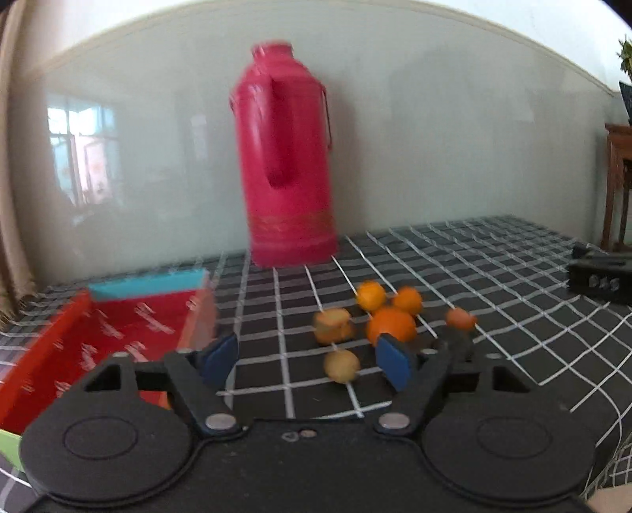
how far away is the spot at [263, 17] from the camera in this shot 42.7 cm
From the camera's point of view, which is nearer: the spot at [230, 171] or the spot at [175, 376]? The spot at [175, 376]
Looking at this photo, what's the depth of the spot at [476, 92]? 53.3 cm
